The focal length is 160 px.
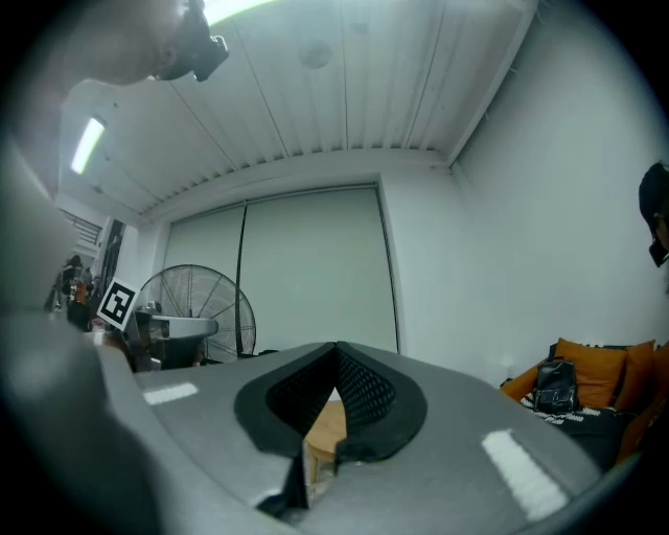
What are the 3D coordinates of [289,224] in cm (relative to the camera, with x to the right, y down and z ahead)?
(-55.2, -48.3, 175.0)

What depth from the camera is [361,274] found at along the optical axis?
1.564 meters

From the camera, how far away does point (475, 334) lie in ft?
3.733

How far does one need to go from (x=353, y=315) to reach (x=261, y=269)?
110.6 cm

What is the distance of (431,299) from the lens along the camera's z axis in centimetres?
126.3

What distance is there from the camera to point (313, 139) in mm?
1423

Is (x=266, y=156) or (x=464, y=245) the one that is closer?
(x=464, y=245)

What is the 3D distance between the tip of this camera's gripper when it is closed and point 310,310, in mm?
1494

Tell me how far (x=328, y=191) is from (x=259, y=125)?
41.08 inches

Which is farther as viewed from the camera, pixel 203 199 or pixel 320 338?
pixel 203 199

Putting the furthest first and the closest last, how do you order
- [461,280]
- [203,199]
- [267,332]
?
[203,199]
[267,332]
[461,280]

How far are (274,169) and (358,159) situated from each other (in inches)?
38.66

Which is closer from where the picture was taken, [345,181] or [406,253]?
[406,253]

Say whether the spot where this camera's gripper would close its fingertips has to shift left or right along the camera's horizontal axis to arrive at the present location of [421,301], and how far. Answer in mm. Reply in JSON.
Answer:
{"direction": "right", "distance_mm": 748}

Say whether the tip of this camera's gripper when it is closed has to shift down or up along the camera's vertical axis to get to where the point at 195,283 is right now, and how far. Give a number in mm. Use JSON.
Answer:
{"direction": "down", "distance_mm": 44}

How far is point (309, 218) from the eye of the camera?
174.2 cm

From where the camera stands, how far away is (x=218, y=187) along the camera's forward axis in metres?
1.695

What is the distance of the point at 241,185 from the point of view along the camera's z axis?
166.6 centimetres

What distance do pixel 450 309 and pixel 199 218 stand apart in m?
3.417

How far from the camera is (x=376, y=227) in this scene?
1.659 m

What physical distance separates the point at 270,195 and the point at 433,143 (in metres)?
2.093

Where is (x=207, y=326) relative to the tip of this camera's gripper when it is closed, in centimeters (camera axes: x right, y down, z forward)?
(-18.8, 3.9, 8.4)

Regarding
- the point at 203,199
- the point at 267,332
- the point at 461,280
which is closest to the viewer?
the point at 461,280

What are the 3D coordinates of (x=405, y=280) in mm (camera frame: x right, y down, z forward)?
(599, 128, 1322)

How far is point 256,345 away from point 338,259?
127.7 centimetres

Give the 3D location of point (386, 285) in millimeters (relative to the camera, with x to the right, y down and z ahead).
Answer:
(489, 197, 1521)

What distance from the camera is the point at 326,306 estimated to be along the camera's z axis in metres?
1.523
